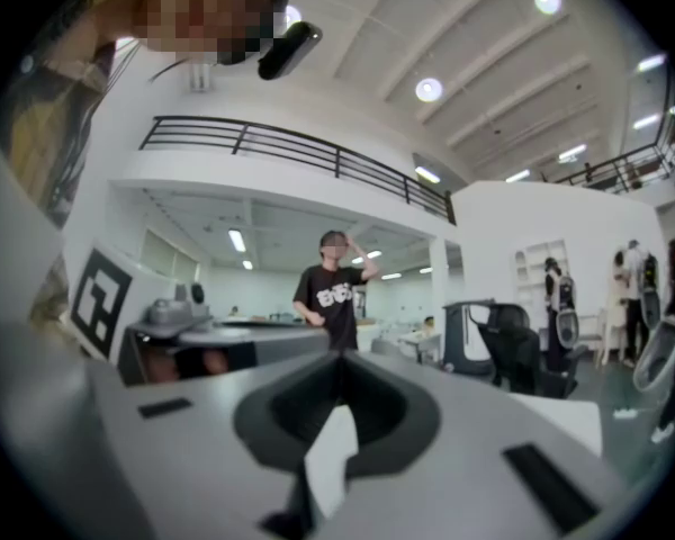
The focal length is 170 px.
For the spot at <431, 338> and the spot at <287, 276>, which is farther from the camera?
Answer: spot at <287, 276>
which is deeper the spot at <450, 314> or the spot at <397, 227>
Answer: spot at <397, 227>
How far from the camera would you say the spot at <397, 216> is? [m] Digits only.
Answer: 2.57
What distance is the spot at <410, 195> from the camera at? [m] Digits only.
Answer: 3.15
